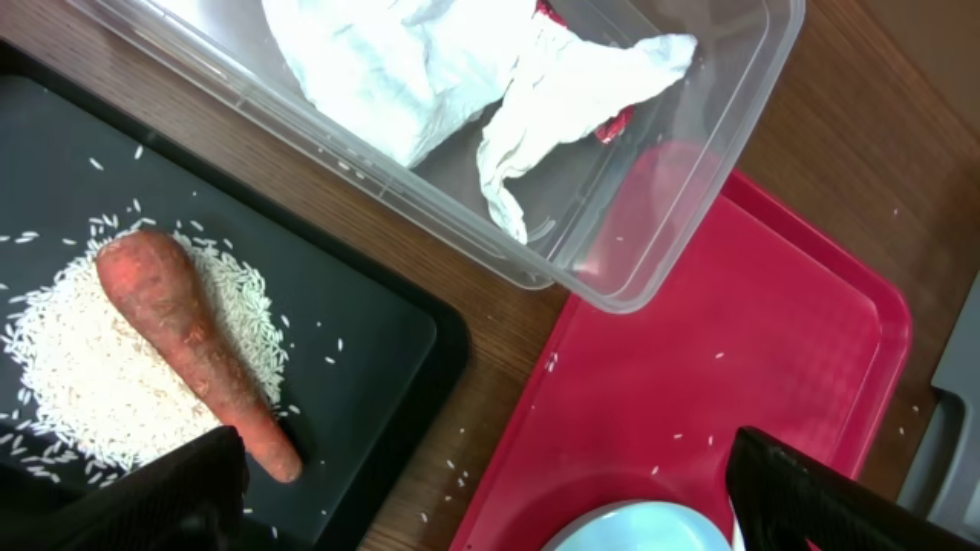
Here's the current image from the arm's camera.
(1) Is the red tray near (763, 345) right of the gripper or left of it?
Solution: That's right.
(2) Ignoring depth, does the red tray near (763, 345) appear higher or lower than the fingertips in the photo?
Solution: The red tray near (763, 345) is higher in the photo.
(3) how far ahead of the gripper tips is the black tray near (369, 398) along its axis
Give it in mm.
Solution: Around 157 mm to go.
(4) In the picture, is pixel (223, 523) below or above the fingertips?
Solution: Pixel (223, 523) appears below the fingertips in the picture.
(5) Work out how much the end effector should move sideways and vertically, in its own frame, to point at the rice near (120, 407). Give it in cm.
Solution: Move the gripper 18.6 cm left and 9.6 cm down.
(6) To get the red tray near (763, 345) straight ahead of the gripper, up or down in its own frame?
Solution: Shift down.
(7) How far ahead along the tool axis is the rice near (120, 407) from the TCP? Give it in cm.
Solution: Something like 12.2 cm.
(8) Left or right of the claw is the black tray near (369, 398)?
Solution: Pretty sure it's left.
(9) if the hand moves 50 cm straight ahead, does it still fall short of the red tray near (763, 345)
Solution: No
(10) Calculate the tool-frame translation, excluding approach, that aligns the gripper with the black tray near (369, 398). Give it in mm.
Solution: It's 70 mm left and 118 mm down.
